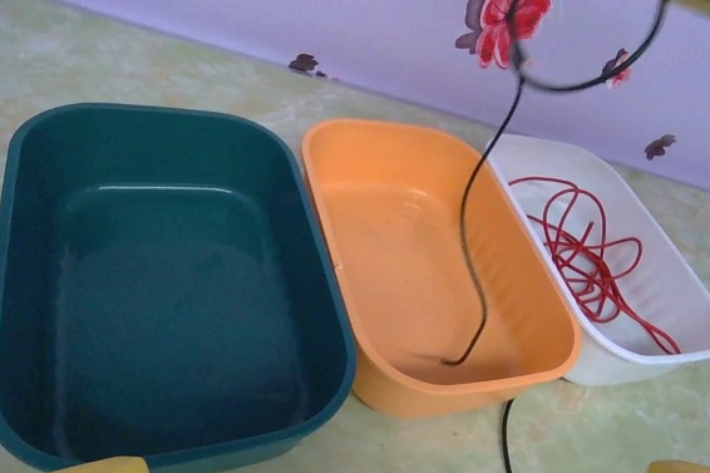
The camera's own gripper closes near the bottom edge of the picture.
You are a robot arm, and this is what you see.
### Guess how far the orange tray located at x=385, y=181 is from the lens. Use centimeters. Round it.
44 centimetres

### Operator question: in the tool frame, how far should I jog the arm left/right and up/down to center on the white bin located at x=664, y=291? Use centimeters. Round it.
24 centimetres right; 14 centimetres down

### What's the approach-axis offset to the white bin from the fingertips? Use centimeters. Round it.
33 centimetres

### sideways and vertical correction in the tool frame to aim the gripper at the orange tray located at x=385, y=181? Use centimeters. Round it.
1 centimetre left, 5 centimetres down

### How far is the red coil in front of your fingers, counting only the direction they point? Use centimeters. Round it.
35 centimetres

